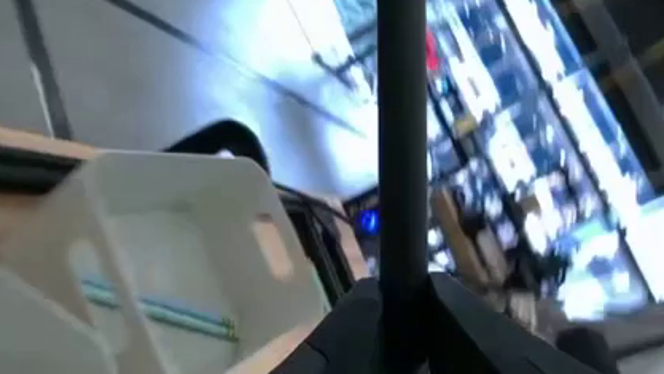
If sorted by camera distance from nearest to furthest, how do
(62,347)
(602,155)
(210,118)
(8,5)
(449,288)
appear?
(449,288) → (62,347) → (8,5) → (210,118) → (602,155)

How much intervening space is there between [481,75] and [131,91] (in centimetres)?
275.8

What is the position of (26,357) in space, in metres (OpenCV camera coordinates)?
(-0.123, 0.069, 0.209)

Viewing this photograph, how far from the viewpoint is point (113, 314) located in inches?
9.55

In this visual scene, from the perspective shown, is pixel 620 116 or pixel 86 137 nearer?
pixel 86 137

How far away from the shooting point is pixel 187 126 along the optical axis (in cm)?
204.4

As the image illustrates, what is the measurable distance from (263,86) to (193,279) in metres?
2.576

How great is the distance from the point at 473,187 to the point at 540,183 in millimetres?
455

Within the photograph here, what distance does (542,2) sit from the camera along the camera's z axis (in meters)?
3.824

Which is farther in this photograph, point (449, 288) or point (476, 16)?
point (476, 16)

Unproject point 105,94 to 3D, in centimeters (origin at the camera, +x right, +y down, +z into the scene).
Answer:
(-73.2, -29.9, 171.7)

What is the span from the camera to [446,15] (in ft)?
13.365

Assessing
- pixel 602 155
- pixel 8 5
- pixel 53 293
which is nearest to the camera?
pixel 53 293

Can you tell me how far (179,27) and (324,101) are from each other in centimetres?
146.7

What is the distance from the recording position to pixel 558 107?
3.600 metres

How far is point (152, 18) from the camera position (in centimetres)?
221.2

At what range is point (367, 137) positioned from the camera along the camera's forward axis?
4194 millimetres

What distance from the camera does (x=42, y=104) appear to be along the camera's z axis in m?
1.466

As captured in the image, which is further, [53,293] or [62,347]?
[53,293]

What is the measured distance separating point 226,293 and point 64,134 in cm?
126.2

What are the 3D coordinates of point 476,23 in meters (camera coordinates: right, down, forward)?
(1.116, -1.258, 3.969)

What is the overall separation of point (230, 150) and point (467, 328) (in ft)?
1.497

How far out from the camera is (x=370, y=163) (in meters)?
4.003
